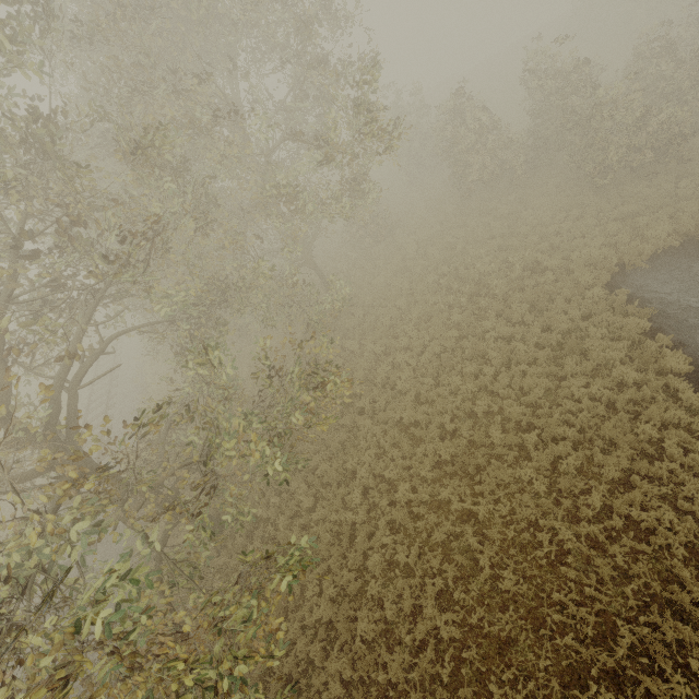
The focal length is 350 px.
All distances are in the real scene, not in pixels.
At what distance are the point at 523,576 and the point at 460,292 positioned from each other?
11530 mm

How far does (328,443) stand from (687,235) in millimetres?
16397

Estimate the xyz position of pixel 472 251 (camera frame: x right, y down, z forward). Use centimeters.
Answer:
(618, -492, 1758)

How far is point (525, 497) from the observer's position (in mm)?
9719

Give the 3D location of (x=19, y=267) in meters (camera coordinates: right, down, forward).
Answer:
(-6.75, -1.68, 7.14)

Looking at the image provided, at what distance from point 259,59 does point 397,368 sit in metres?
13.4

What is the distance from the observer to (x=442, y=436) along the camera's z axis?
12.3m

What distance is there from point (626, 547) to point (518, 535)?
2.35 meters

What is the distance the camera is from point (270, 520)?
1249 centimetres

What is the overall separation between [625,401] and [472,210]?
45.9 feet

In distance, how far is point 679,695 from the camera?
260 inches

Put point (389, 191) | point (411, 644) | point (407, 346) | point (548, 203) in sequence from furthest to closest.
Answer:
point (389, 191) > point (548, 203) > point (407, 346) > point (411, 644)

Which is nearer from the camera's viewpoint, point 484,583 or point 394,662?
point 394,662

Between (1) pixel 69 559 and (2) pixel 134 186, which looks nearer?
(2) pixel 134 186

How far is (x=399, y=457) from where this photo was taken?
484 inches

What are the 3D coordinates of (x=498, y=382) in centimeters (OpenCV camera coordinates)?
(545, 122, 1278)

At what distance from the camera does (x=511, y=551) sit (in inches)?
367

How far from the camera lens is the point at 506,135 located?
19453 millimetres

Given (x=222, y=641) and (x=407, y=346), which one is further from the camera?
(x=407, y=346)

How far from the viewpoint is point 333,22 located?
556 inches

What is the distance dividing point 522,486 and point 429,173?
23.2 m

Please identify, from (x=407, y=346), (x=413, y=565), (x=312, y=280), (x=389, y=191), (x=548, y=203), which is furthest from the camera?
(x=389, y=191)

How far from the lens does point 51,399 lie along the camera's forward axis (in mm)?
8523
